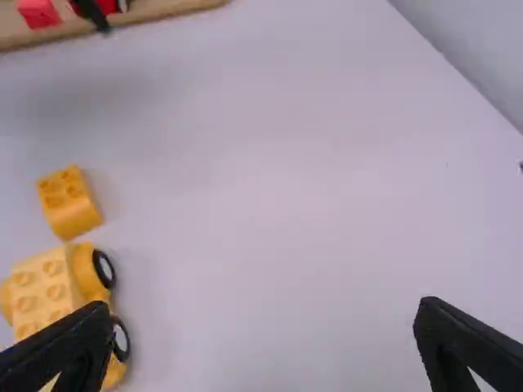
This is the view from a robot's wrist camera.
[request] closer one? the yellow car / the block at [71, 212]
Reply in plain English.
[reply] The yellow car is the nearer one.
